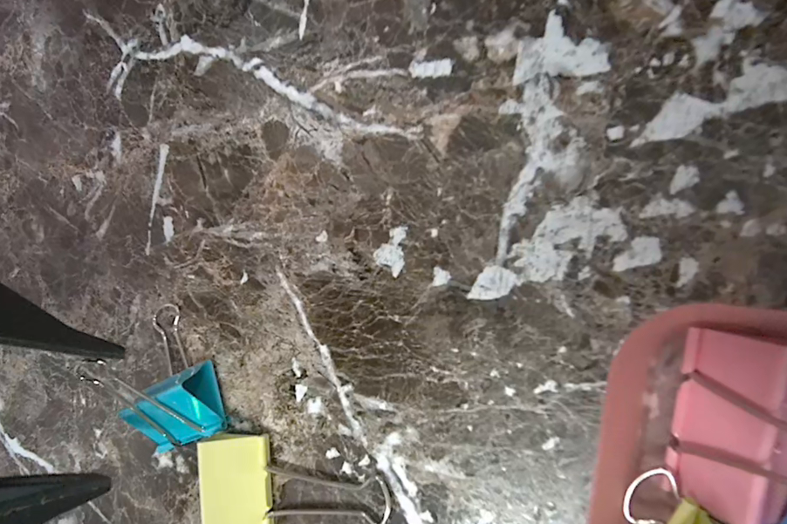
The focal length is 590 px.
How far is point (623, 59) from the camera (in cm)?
19.9
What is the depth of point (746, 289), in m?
0.185
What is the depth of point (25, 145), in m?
0.376
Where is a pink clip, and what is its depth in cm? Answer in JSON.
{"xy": [767, 369], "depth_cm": 16.3}
